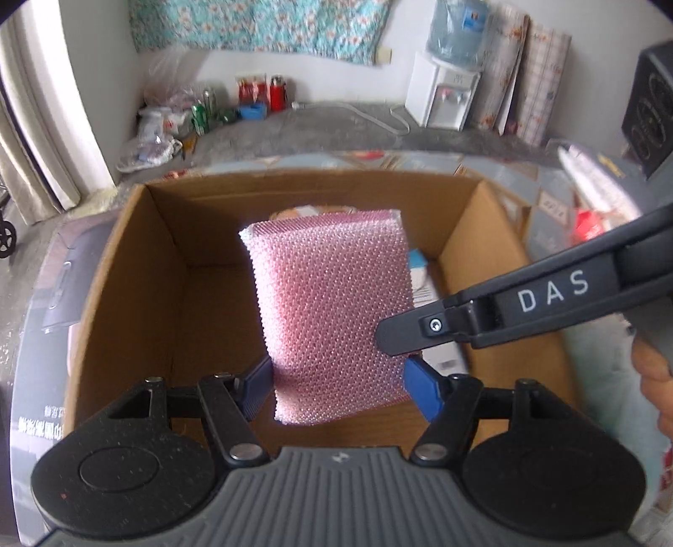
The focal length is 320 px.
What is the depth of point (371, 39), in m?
1.208
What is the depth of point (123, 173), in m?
1.100
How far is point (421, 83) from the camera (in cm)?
133.9
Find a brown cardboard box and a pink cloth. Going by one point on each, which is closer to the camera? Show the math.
Brown cardboard box: pixel (171, 306), depth ≈ 25.5 cm
Pink cloth: pixel (330, 276), depth ≈ 14.3 cm
Depths: 14.3 < 25.5
Closer: pink cloth
